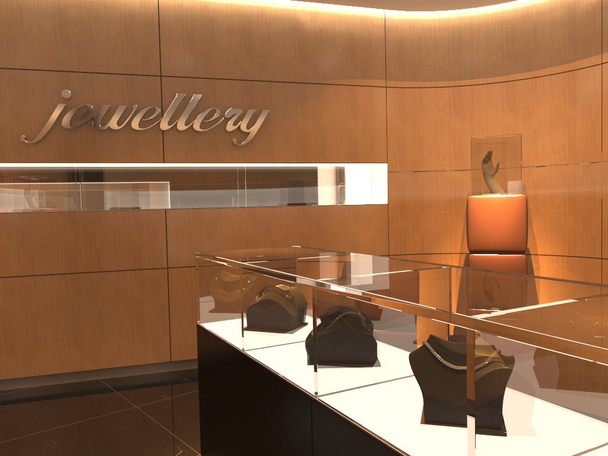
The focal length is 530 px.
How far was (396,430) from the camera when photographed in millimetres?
1293

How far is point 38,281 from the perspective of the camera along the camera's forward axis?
4310 mm

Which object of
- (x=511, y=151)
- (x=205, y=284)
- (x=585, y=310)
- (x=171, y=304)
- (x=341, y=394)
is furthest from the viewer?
(x=171, y=304)

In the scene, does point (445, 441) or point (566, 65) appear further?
point (566, 65)

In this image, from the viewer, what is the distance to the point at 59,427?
11.6ft

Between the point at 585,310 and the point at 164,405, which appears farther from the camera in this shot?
the point at 164,405

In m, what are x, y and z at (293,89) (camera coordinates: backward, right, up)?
(-4.90, -0.10, 1.29)

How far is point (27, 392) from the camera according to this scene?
13.9 feet

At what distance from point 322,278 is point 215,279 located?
0.94m

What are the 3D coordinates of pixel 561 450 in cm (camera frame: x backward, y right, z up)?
(-89, 44, -38)

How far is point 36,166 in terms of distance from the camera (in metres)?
4.28

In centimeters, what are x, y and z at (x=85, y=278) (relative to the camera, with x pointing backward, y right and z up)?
(-442, -184, -43)

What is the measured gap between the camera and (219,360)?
2.45m

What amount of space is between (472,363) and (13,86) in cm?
435

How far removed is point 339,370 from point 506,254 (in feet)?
10.8

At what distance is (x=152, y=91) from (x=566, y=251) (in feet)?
13.0

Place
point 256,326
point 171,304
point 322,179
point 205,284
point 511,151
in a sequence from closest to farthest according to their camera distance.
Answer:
point 256,326
point 205,284
point 511,151
point 171,304
point 322,179

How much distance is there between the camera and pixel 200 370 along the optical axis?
2736 mm

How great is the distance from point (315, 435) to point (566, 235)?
398 cm

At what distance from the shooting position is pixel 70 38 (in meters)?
4.32

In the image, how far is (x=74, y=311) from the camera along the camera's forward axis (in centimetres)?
440

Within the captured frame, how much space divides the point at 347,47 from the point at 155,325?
10.3ft

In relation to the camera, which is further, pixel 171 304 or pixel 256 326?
pixel 171 304
